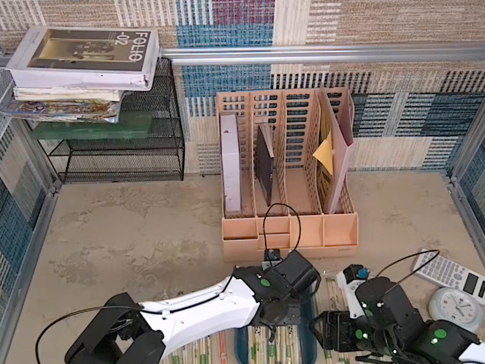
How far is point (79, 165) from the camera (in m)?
1.222
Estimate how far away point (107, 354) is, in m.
0.512
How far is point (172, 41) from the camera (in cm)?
95.2
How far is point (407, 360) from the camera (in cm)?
58.4
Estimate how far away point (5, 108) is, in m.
0.834
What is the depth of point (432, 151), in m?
1.226
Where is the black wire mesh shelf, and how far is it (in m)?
(160, 157), 1.221 m
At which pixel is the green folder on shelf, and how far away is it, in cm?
(124, 129), 96.4 cm
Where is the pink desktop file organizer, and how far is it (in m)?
(284, 186), 1.191 m
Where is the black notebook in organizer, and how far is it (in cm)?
(265, 171), 108.5 cm
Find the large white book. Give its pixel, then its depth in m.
(94, 58), 0.850 m
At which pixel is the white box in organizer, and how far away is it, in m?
(229, 124), 1.076 m
